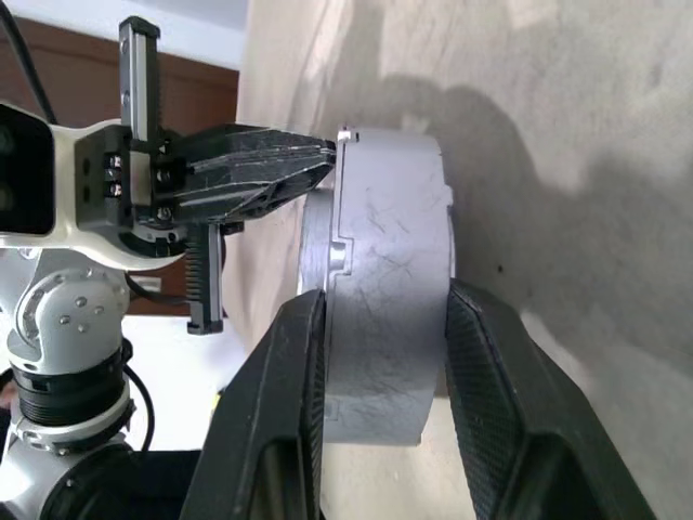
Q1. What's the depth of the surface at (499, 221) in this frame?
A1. That's 12 cm.

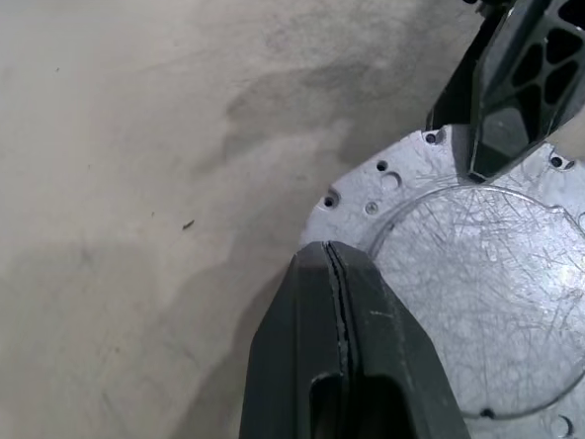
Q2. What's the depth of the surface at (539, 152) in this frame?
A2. That's 11 cm.

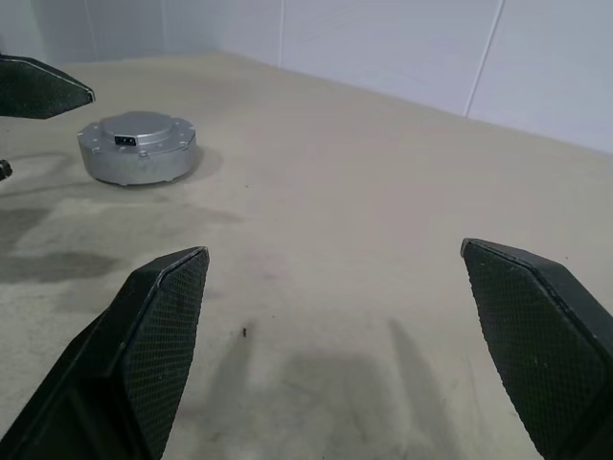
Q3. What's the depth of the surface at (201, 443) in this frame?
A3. That's 15 cm.

